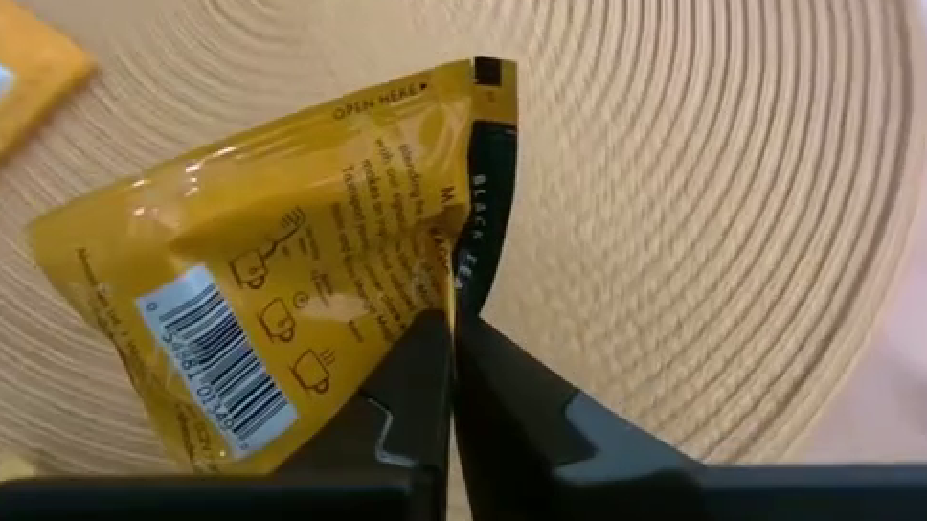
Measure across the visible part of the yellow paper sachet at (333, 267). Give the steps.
Actual size ≈ 7.1 cm
Edge pixels: (121, 357), (511, 193)
Apparent size = sqrt((511 - 121)^2 + (357 - 193)^2) = 423 px
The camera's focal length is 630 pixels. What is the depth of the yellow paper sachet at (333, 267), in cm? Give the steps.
Distance = focal length * actual size / apparent size = 630 * 7.1 / 423 = 10.6 cm
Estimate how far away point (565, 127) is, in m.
0.174
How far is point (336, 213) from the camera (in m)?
0.101
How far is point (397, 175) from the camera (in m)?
0.102
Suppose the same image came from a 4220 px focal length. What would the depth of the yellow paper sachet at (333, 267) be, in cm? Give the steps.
Distance = focal length * actual size / apparent size = 4220 * 7.1 / 423 = 70.8 cm
